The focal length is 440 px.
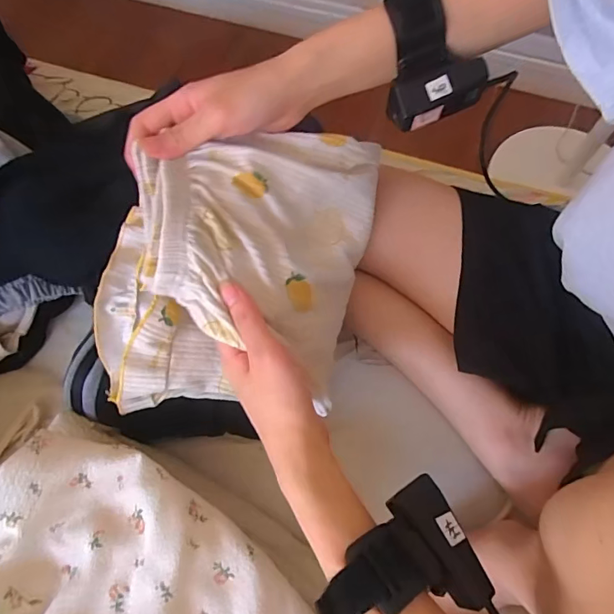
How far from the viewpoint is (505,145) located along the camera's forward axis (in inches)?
43.32

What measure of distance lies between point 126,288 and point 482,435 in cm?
35.5

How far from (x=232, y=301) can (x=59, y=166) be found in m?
0.256

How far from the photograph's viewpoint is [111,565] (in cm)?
30.2

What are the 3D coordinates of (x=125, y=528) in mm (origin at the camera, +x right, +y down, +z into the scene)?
(-129, 158, 312)

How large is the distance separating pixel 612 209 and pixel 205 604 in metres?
0.348

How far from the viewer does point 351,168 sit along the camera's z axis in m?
0.362

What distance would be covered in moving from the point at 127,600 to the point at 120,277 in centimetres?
23.3

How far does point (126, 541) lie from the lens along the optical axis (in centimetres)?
30.8

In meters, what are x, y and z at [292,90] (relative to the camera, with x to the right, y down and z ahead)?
(-0.011, -0.155, 0.314)

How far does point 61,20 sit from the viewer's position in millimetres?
1340

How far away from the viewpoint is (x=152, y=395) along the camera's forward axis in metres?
0.354

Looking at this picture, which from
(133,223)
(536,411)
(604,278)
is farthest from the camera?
(536,411)

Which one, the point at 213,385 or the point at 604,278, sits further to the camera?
the point at 213,385

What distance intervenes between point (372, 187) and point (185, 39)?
1.472m

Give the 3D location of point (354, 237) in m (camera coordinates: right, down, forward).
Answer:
(0.041, -0.060, 0.375)

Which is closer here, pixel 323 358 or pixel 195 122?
pixel 195 122

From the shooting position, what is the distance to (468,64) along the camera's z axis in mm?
312

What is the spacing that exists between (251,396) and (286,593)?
14.1 cm

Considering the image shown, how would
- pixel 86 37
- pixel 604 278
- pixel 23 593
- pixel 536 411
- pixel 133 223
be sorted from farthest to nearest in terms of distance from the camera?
pixel 86 37 → pixel 536 411 → pixel 133 223 → pixel 23 593 → pixel 604 278

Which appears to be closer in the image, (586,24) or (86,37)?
(586,24)

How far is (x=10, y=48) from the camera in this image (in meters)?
0.557

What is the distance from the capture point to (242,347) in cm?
29.2
